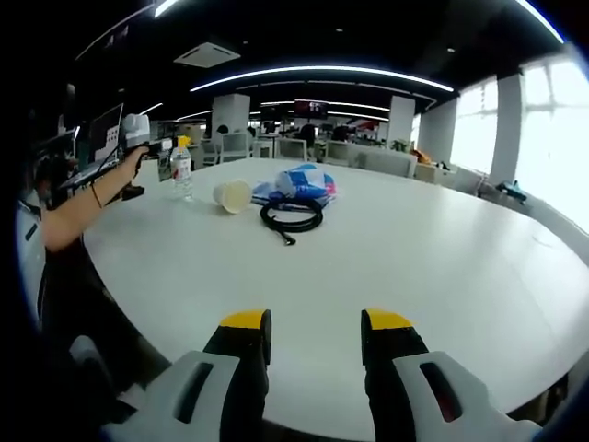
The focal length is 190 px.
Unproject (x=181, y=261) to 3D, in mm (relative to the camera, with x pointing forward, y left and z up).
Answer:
(245, 194, -54)

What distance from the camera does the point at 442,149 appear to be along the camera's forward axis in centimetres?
356.5

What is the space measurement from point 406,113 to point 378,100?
35.06 inches

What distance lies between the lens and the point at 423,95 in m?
3.772

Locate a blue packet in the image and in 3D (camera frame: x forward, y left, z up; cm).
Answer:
(300,182), at (47.7, 2.4, 10.6)

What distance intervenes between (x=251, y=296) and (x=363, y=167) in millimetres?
1273

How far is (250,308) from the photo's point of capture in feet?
0.626

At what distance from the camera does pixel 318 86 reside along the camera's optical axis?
15.164 feet

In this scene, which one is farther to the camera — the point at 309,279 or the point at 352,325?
the point at 309,279

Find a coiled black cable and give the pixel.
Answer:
(290, 216)

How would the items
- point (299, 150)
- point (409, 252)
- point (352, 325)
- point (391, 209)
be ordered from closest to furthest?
point (352, 325)
point (409, 252)
point (391, 209)
point (299, 150)

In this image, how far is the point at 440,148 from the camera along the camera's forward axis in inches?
143.74

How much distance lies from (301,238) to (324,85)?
19.489 ft

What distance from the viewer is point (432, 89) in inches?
132.79

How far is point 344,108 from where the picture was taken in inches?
191.97

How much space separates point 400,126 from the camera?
4.540 m

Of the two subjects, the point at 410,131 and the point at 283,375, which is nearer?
the point at 283,375

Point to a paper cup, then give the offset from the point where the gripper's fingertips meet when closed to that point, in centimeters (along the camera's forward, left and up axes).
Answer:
(230,196), offset (27.4, 18.7, 11.9)

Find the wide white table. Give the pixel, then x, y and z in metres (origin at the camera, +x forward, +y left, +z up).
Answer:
(414, 249), at (0.329, -0.197, -0.044)

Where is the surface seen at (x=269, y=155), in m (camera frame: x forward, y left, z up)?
(3.629, 0.812, 1.394)

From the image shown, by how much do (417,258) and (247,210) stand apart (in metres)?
0.368
